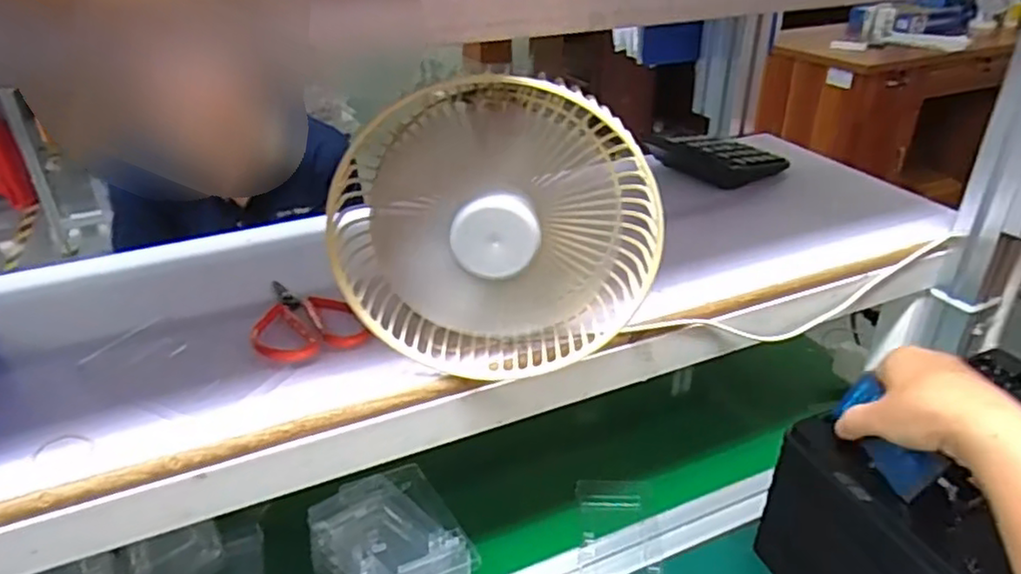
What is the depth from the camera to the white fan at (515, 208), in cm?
42.8
